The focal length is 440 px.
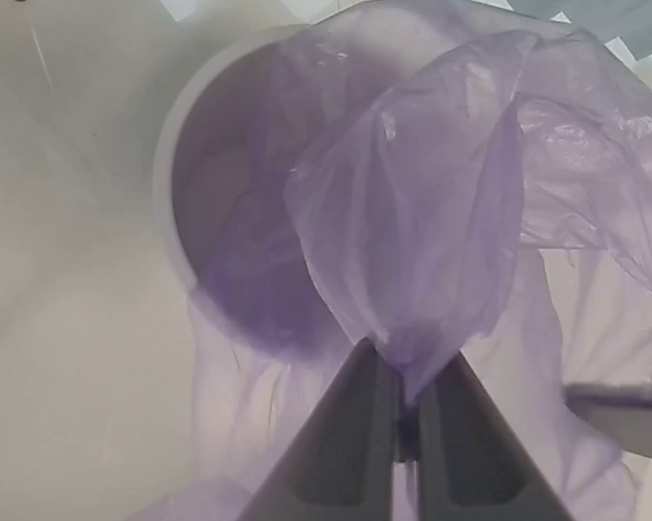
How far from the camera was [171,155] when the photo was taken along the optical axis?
0.789ft

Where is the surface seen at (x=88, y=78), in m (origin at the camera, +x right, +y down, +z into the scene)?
(-0.270, -0.180, 0.432)

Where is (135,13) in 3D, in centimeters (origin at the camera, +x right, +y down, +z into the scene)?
(-24.1, -27.5, 45.0)

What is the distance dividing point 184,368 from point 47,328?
0.138 m

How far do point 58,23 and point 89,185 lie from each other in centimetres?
19.2

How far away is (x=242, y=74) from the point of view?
27.6cm

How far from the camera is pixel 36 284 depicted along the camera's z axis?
40.9 centimetres

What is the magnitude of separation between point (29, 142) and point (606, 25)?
3.171ft

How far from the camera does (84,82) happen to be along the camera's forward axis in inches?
16.93

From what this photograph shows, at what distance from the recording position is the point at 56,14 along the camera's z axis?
1.352 feet

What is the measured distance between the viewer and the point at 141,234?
0.451 m

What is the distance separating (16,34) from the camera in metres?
0.397

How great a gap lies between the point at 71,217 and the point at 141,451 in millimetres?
237

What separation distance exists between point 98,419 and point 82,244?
169mm

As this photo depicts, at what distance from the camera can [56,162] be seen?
0.419 metres

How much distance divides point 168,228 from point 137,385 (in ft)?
0.859

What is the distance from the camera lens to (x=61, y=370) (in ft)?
1.357

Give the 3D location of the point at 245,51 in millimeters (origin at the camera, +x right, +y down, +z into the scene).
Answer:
(-55, -127, 254)
